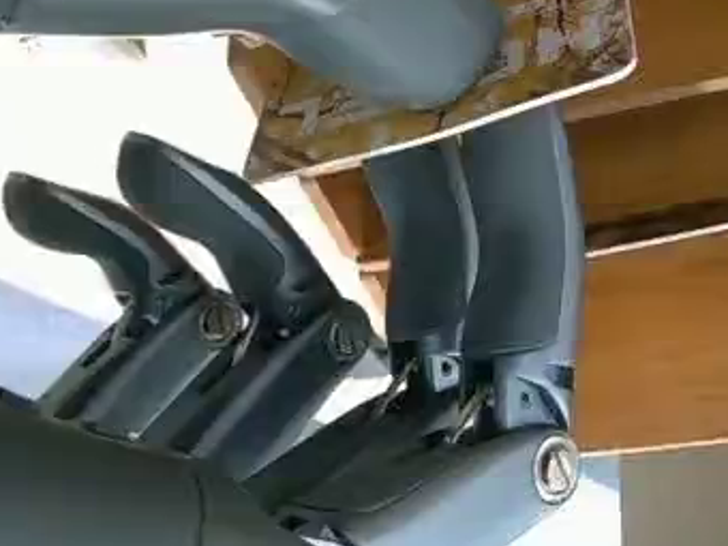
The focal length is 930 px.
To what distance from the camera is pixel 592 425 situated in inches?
8.54

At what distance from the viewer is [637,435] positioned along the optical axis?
21.1 cm

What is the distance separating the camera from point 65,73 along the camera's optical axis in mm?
296

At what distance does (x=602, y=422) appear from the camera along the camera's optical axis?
21.6 centimetres

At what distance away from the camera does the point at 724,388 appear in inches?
8.11

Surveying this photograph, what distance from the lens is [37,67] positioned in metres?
0.29

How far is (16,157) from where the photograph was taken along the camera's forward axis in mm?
353

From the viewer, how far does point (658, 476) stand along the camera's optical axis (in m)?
0.38

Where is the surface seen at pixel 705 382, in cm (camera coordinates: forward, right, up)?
(20.9, 8.0, -2.6)

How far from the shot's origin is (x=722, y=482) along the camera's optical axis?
0.36 meters
